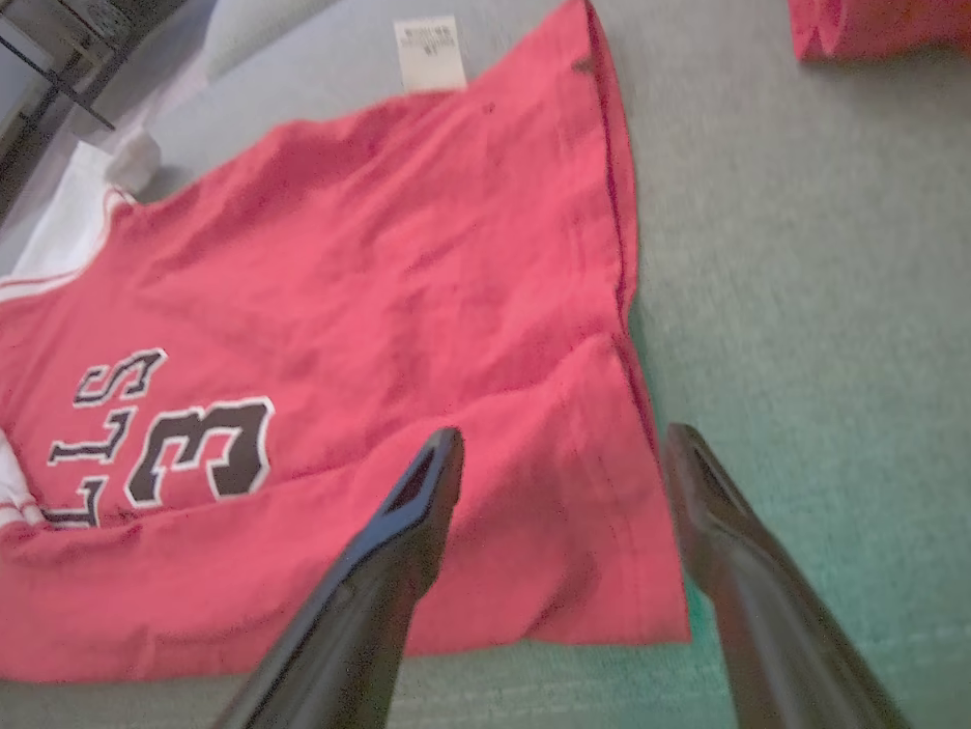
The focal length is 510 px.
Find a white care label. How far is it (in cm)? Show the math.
Position in the image: (430, 54)
Edges: (398, 59), (460, 50)
Apparent span = sqrt((460 - 398)^2 + (59 - 50)^2) = 63 px
Real span ≈ 2.7 cm
Distance = focal length * real span / apparent span = 510 * 2.7 / 63 = 21.9 cm
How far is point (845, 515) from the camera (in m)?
0.129
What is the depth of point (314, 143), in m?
0.220
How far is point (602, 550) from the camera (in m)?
0.141
